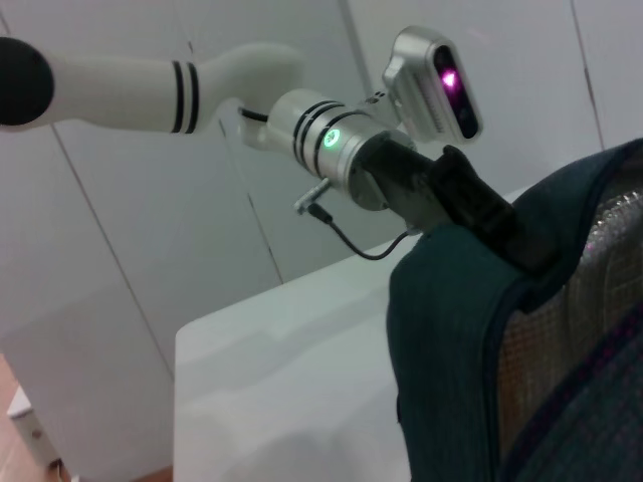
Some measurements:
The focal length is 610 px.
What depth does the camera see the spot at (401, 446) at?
about 43.1 centimetres
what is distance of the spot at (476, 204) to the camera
about 33.0 centimetres
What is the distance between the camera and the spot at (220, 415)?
about 55.3 centimetres
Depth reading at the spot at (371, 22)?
about 123.3 centimetres
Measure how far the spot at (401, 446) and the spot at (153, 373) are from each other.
about 133.5 centimetres
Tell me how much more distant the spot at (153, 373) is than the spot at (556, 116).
about 83.6 centimetres
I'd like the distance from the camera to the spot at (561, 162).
about 83.8 centimetres
